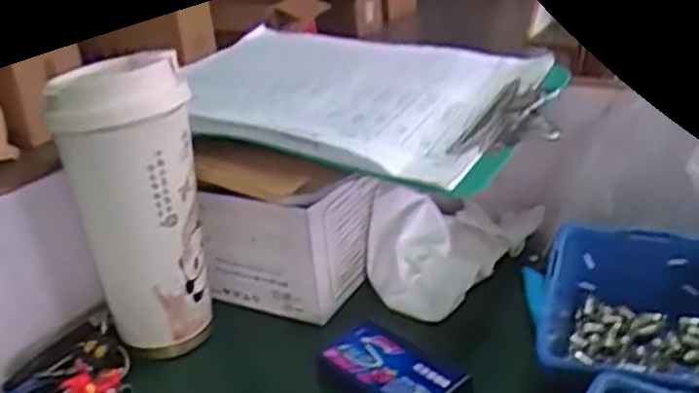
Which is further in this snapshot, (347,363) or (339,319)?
(339,319)

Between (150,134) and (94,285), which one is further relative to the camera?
(94,285)

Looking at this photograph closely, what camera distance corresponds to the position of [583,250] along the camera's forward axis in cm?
49.0

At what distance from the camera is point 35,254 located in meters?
0.525

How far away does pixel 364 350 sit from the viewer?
0.476 m

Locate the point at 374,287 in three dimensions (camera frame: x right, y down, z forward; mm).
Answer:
(19, 70, 564)

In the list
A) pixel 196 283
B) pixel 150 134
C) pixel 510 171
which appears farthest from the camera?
pixel 510 171

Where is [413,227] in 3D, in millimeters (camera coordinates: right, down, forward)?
(47, 23, 545)

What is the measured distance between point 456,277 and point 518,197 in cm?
11.8

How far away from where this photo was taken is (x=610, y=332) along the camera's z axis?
1.539ft

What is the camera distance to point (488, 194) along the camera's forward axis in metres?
0.630

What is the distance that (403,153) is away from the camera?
0.475 metres

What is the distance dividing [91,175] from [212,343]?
15.2 centimetres

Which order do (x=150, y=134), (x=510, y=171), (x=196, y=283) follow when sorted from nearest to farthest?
(x=150, y=134), (x=196, y=283), (x=510, y=171)

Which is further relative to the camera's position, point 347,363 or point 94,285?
point 94,285

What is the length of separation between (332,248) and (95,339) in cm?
17.1

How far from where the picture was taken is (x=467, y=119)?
0.524 meters

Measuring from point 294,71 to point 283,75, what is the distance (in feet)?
0.035

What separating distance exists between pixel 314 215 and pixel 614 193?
0.229m

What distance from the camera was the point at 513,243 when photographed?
0.597m

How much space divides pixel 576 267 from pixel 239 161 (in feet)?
0.878

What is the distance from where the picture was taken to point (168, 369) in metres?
0.513

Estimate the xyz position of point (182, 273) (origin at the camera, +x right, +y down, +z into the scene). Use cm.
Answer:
(-11.0, 5.1, 48.8)
